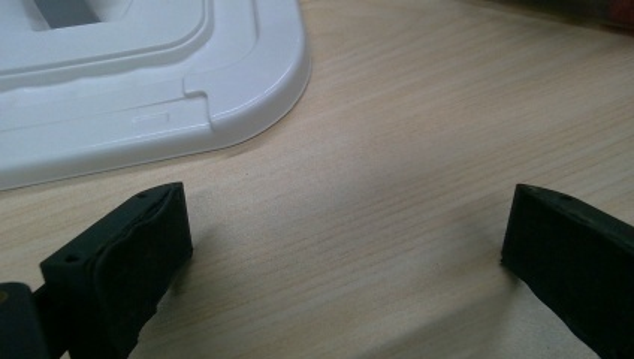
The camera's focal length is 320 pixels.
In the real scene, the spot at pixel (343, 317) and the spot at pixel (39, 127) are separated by 0.117 m, point to point.
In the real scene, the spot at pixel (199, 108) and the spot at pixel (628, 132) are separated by 0.153 m, point to point.
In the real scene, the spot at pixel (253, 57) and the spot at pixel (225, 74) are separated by 0.012 m, point to point.
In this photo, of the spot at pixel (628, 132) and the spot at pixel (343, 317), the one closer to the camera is the spot at pixel (343, 317).
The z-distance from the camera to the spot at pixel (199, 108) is 0.109 m.
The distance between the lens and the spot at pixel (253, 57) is 0.118 m.
